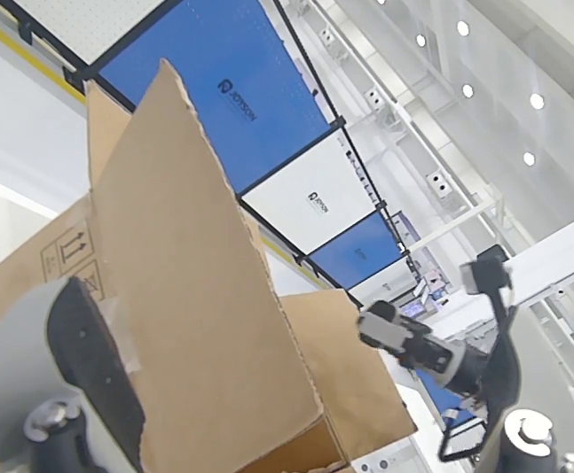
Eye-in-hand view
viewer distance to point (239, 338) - 0.19m
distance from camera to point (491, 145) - 6.84m
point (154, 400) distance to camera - 0.21m
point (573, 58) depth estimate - 5.13m
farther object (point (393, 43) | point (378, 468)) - point (393, 43)
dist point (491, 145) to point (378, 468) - 5.76m
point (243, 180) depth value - 3.34m
